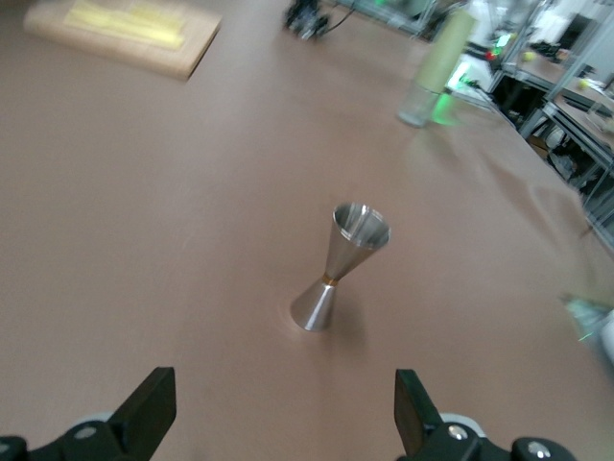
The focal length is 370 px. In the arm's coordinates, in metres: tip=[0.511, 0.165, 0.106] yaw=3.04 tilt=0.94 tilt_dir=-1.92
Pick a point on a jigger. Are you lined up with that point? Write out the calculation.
Jigger: pixel (346, 270)
Where the gripper would land, going straight down: (238, 456)
Error right in the picture ~ 0.060 m
Error up in the picture ~ 0.121 m
Picture right, in the arm's axes = (cos(yaw), sin(yaw)) = (cos(3.04), sin(3.04)) = (-0.995, 0.101)
Picture up, in the arm's axes = (-sin(yaw), cos(yaw)) = (-0.101, -0.995)
Move = error right * picture right + error up * picture up = 0.060 * (-0.995, 0.101) + 0.121 * (-0.101, -0.995) = (-0.072, -0.114) m
New position = tip + move = (0.511, 0.165) + (-0.072, -0.114) = (0.439, 0.051) m
Distance to move = sqrt((-0.072)**2 + (-0.114)**2) = 0.135 m
Lined up (within 0.02 m)? 0.135 >= 0.02, so no
